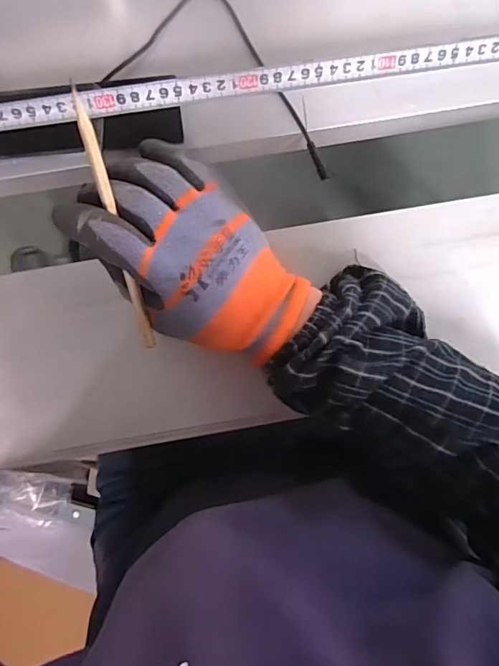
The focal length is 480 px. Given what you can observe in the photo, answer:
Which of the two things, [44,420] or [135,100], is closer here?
[135,100]

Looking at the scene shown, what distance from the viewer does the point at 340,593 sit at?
26.3cm

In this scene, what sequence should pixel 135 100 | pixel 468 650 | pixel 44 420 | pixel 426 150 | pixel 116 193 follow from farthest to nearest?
pixel 426 150, pixel 44 420, pixel 135 100, pixel 116 193, pixel 468 650

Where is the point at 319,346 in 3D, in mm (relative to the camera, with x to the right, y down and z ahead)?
(45, 9, 308)

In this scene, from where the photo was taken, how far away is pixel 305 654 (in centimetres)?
22.6

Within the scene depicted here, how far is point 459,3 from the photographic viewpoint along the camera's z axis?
35.2 centimetres

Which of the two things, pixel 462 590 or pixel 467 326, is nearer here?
pixel 462 590

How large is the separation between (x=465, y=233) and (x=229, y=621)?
31.8 centimetres

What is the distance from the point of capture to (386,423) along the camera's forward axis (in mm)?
323

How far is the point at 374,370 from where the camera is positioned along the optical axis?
0.307m

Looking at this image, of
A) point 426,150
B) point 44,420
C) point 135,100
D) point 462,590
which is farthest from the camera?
point 426,150

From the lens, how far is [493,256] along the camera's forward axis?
378mm

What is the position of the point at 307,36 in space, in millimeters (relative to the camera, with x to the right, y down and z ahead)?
(46, -233, 377)

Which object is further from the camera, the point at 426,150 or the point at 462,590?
the point at 426,150

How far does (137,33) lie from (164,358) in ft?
0.848

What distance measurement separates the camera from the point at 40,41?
1.182 ft

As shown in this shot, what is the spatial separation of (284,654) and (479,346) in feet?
0.882

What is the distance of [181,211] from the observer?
29.4 cm

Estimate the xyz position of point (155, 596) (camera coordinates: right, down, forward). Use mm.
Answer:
(-52, 145, 265)

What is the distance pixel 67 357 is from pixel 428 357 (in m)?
0.271

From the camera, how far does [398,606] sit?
24.9 centimetres

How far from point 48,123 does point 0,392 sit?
0.668ft

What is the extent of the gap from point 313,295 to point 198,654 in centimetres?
21.7
